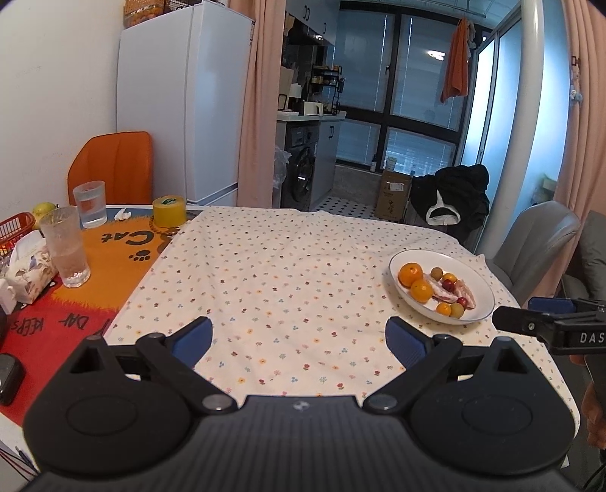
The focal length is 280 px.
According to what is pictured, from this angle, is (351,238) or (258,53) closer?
(351,238)

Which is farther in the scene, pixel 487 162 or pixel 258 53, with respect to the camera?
pixel 487 162

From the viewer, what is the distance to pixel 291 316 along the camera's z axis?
39.3 centimetres

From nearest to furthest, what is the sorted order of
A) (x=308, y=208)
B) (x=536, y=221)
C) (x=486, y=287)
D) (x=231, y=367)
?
(x=231, y=367), (x=486, y=287), (x=536, y=221), (x=308, y=208)

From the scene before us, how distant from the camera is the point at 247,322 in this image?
0.369 metres

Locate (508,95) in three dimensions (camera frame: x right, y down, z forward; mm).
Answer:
(1281, -974, 1169)

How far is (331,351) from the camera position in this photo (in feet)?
1.130

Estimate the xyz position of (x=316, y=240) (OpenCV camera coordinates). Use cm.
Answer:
(3.4, -2.8, 59.5)

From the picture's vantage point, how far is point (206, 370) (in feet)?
0.967

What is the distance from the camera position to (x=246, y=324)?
36.6 cm

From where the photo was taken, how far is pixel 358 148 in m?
2.869

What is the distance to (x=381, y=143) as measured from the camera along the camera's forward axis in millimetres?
2726

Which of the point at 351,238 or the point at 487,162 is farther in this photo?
the point at 487,162

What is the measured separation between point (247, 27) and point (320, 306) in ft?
4.218

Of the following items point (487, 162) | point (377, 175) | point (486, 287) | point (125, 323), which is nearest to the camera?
point (125, 323)

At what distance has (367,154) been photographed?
2858mm

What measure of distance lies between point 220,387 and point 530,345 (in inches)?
19.29

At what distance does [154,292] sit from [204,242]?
0.516 feet

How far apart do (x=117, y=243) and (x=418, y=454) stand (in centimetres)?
62.0

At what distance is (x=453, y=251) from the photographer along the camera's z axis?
0.625 metres

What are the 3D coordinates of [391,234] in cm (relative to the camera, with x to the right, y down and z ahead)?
(22.5, -4.5, 66.6)

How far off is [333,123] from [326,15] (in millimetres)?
1108

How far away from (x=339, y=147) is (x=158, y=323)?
2.934 m
